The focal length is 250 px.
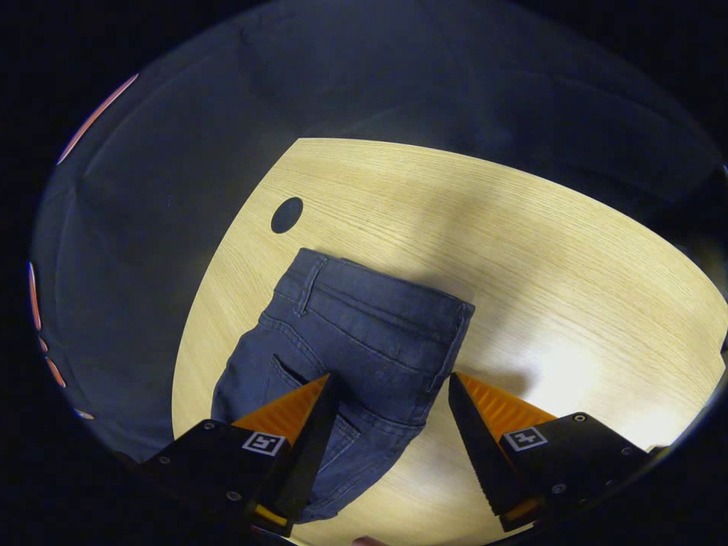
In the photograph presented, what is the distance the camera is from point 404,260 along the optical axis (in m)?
0.194

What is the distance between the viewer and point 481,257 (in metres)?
0.165

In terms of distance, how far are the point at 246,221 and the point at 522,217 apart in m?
0.357

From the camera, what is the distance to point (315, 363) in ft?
0.591

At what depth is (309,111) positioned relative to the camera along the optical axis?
34.5 cm

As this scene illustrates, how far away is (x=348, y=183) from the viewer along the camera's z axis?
10.17 inches

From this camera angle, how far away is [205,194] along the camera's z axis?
0.303 metres

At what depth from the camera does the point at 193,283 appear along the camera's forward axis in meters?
0.352

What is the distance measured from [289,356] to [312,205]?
0.189 metres

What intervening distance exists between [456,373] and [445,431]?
57 mm

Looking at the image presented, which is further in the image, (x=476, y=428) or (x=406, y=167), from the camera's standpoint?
(x=406, y=167)

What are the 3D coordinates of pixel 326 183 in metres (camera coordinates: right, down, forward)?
(-0.048, -0.124, 0.278)

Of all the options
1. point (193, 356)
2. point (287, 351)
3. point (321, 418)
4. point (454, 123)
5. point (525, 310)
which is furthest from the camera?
point (454, 123)

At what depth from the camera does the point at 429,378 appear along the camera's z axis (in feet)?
0.458

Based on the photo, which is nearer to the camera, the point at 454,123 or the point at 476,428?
the point at 476,428

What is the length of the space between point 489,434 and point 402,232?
17.8cm

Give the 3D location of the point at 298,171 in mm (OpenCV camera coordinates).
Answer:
(-99, -169, 321)

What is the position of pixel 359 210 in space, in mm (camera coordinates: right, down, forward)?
(-5, -71, 235)

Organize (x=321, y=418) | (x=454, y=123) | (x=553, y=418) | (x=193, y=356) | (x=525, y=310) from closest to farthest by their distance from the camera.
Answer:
1. (x=553, y=418)
2. (x=321, y=418)
3. (x=525, y=310)
4. (x=193, y=356)
5. (x=454, y=123)

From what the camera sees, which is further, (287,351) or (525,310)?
(287,351)

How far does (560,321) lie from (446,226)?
0.401 feet

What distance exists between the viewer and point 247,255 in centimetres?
30.4

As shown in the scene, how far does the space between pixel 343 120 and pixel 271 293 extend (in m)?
0.395
